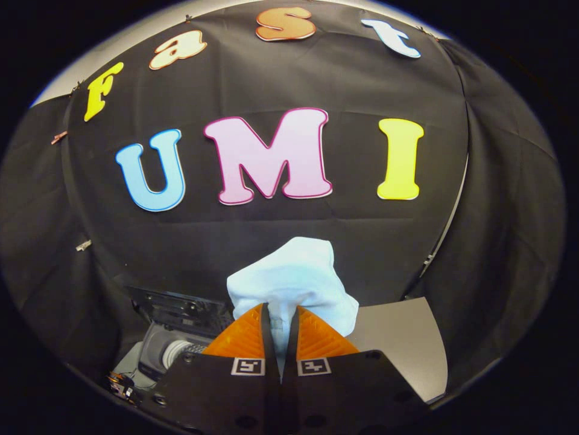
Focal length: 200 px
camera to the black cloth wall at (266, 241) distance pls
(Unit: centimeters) 68.0 cm
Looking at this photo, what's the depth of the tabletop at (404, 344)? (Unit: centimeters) 21.2 cm
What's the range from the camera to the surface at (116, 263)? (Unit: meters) 0.776 m
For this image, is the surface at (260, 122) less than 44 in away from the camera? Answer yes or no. Yes
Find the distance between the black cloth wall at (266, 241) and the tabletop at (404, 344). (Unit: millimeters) 558 mm
